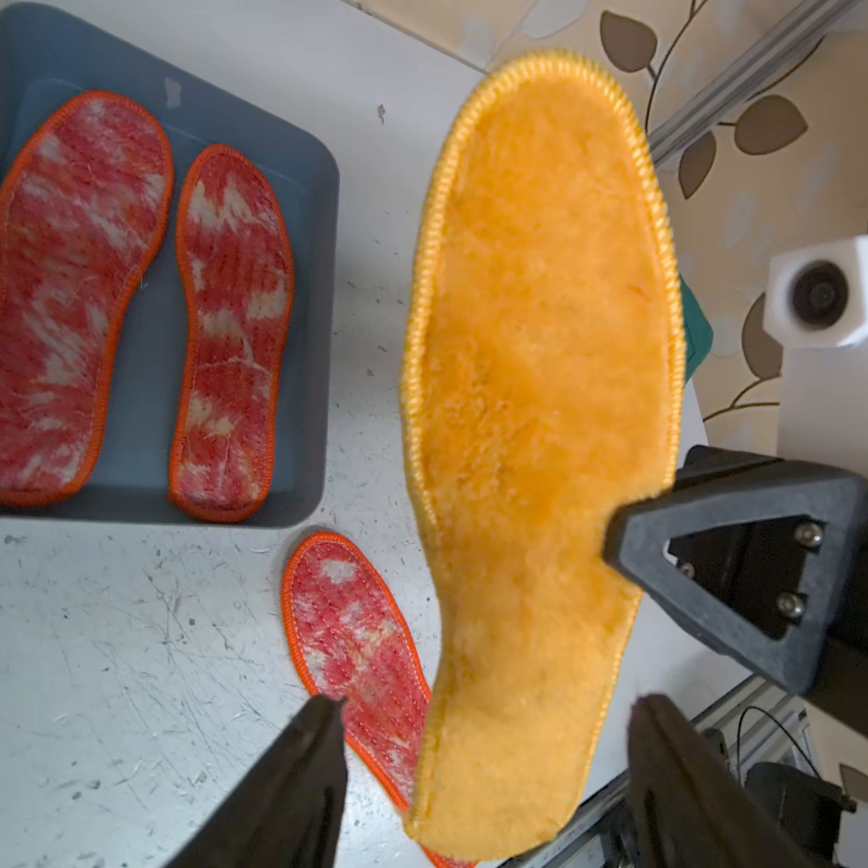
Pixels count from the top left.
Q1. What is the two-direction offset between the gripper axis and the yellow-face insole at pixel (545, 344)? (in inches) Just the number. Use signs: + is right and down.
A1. (0.6, -2.0)

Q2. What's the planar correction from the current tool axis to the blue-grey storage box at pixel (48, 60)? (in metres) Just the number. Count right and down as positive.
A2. (-0.262, -0.145)

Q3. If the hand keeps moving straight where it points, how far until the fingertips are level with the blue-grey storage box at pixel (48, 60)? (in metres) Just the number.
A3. 0.294

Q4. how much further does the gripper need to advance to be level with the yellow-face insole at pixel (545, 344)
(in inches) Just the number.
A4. 2.5

